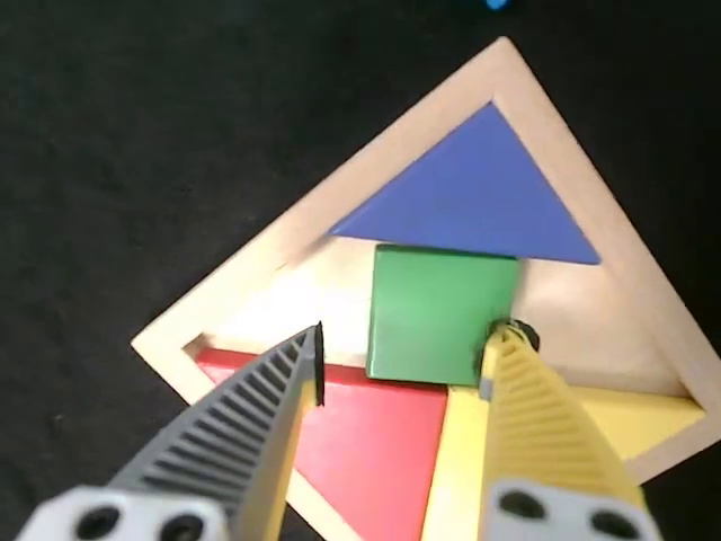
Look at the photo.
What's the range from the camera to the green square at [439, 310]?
13.0 cm

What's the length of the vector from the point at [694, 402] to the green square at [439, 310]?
7.6 cm

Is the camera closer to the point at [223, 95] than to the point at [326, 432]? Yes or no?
Yes

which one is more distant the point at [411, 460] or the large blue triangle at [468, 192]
The point at [411, 460]

